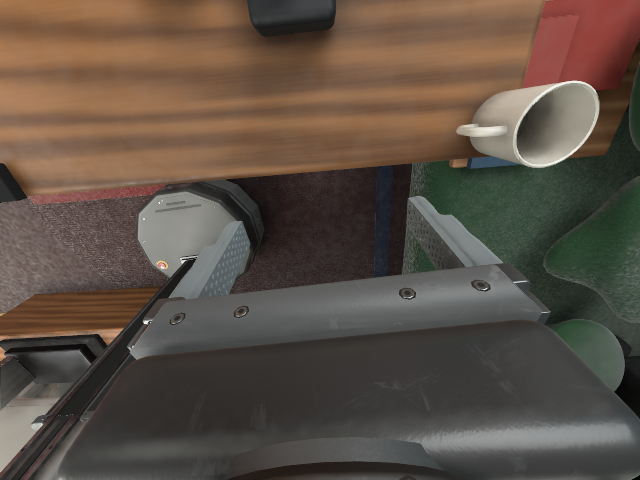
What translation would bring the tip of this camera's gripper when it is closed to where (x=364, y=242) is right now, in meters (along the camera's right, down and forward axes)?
(0.245, 0.026, 1.161)

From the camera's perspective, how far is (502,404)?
43mm

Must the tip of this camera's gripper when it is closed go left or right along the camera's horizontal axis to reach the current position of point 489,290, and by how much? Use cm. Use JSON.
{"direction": "right", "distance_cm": 4.4}

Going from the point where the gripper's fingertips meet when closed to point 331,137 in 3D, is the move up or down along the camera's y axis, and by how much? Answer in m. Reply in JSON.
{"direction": "up", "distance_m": 0.148}

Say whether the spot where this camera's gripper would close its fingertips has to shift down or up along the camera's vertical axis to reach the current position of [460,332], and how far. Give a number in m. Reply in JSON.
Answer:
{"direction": "down", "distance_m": 0.034}

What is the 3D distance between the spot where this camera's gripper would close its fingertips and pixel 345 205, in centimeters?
108.0

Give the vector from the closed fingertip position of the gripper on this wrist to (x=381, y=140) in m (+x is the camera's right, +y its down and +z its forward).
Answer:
(0.093, -0.144, 0.208)

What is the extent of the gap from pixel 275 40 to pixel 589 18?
0.722m

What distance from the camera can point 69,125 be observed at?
0.363 m

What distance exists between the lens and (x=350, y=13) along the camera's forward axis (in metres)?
0.301

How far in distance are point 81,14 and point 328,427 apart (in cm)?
51.5

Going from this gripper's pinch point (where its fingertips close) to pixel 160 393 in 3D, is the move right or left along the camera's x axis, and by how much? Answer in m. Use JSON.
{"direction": "left", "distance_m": 0.040}

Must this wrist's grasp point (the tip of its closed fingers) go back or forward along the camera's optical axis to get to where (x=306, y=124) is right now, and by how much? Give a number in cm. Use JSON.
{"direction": "forward", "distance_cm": 19.8}

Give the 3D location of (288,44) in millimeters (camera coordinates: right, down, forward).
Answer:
(-42, -261, 316)

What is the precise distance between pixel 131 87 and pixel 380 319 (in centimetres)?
46.4

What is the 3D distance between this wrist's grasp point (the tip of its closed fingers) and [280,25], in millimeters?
265

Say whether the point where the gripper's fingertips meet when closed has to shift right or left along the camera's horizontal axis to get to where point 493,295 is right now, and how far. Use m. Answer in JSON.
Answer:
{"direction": "right", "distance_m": 0.044}

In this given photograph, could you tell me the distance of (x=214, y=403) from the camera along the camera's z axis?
2.00 inches

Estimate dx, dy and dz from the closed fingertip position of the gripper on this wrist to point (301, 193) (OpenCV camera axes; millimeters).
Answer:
(-96, -222, 1030)

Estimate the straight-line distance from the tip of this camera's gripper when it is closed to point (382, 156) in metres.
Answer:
0.269
